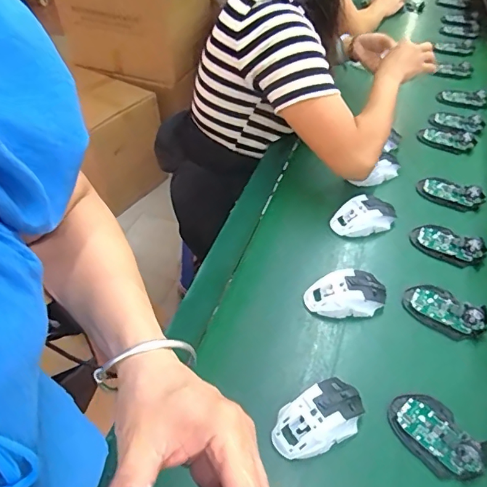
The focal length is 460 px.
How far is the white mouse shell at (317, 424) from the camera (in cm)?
54.4
